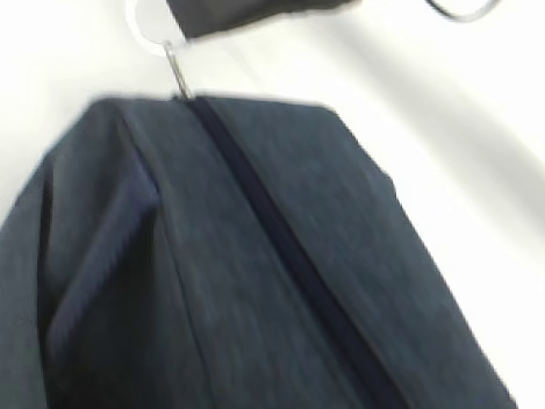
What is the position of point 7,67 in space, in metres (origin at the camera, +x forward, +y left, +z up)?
(0.420, 0.194, 0.100)

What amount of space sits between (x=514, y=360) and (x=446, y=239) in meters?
0.096

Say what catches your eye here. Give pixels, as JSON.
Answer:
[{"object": "bag", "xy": [258, 303]}]

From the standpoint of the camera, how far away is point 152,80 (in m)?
0.448

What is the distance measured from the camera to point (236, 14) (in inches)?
10.17

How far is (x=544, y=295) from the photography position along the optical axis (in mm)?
436

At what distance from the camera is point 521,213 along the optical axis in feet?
1.547

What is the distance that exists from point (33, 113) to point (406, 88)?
1.017 feet

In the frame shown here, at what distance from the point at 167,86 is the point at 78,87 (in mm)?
66

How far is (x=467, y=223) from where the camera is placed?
0.453 metres

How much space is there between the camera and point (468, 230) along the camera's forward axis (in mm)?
451

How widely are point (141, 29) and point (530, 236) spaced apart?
0.358 m

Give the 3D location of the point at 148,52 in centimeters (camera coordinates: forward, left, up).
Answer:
(45.9, 10.0, 12.3)

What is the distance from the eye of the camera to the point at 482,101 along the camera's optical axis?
20.31 inches

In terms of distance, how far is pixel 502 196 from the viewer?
0.476 metres
